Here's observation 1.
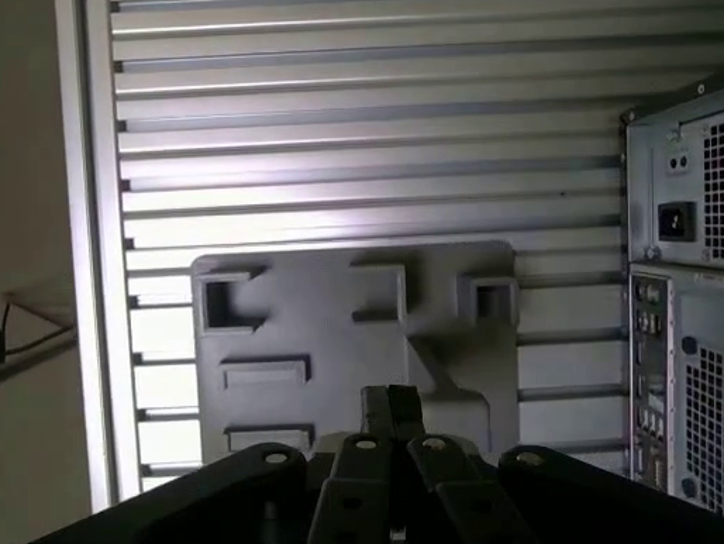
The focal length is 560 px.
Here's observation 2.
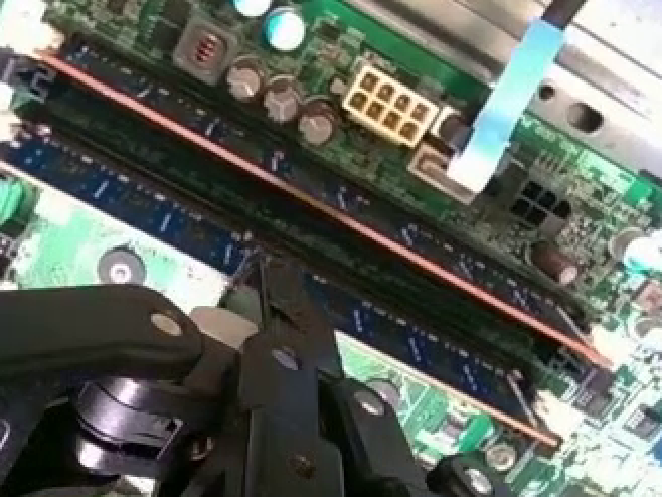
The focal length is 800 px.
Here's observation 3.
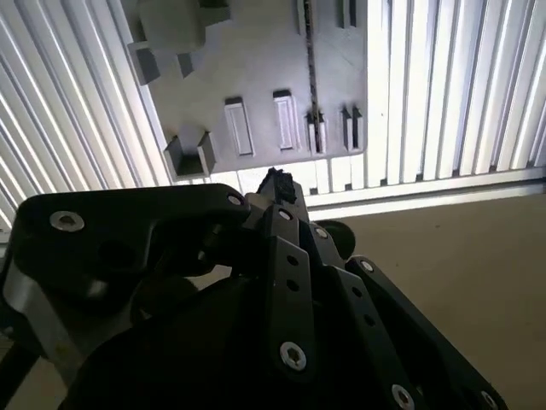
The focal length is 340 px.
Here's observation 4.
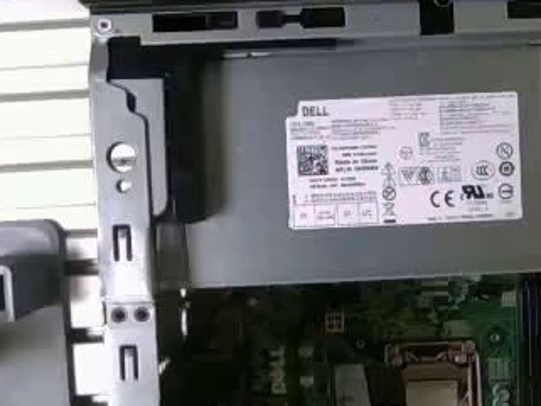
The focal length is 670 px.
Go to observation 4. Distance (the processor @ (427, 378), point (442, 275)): 160 millimetres.
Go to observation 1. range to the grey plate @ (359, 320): 370 millimetres.
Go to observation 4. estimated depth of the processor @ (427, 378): 361 millimetres.
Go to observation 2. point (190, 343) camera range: 109 millimetres.
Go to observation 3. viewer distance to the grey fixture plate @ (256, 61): 307 millimetres.
